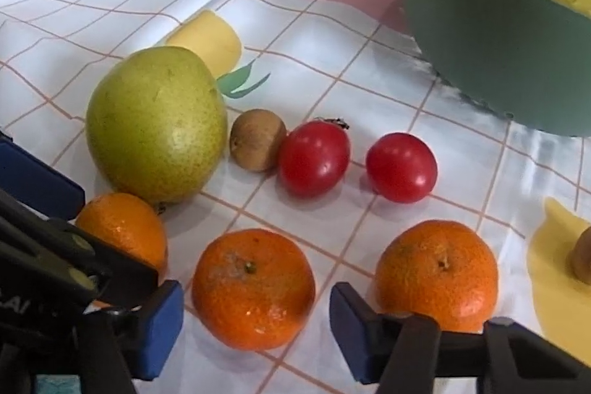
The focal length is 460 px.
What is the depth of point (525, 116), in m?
0.201
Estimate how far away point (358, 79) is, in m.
0.251
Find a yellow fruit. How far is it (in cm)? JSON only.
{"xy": [208, 34], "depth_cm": 27.8}
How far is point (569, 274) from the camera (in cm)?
17.1
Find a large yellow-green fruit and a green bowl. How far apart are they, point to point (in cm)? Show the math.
Large yellow-green fruit: pixel (156, 115), depth ~ 17.6 cm
Green bowl: pixel (544, 65), depth ~ 16.9 cm
Difference in the image plane ~ 16.5 cm
Depth difference = 17.6 - 16.9 = 0.7 cm
Straight-line distance = sqrt(difference in the image plane**2 + depth difference**2) = sqrt(16.5**2 + 0.7**2) = 16.5 cm
